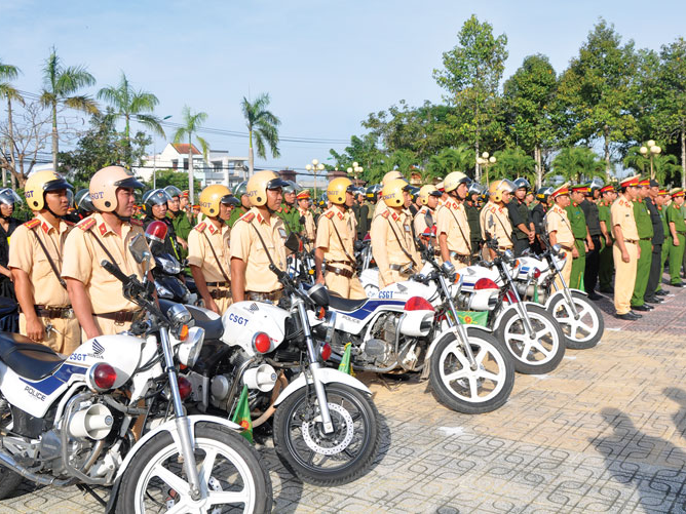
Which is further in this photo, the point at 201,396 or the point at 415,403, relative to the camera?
the point at 415,403

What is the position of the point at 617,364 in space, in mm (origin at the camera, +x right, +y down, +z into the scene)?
(2843, 1116, 6766)

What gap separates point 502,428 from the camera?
4.91m

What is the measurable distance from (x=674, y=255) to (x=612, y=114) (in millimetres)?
28738

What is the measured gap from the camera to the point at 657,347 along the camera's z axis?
24.7ft

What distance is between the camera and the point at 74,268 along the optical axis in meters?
3.93

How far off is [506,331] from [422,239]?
48.5 inches

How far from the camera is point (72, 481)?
334 centimetres

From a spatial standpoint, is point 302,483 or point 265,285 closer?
point 302,483

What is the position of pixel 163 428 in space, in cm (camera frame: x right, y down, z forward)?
(-80, 77, 299)

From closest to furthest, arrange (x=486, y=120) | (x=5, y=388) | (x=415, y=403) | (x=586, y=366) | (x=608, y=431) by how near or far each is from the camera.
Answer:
(x=5, y=388) → (x=608, y=431) → (x=415, y=403) → (x=586, y=366) → (x=486, y=120)

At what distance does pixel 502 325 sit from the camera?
6.42m

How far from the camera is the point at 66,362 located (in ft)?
11.2

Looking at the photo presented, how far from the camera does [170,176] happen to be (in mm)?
64963

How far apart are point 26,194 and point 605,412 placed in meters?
4.74

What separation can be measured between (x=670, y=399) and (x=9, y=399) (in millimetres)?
4928

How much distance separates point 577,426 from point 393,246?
280cm

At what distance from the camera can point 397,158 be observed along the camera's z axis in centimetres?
4064

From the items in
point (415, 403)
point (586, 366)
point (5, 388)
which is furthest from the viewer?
point (586, 366)

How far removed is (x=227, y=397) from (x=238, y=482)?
82cm

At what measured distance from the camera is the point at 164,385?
10.8 feet

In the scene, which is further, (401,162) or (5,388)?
(401,162)

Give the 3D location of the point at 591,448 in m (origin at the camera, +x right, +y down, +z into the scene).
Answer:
(1.68, 1.30, 4.43)
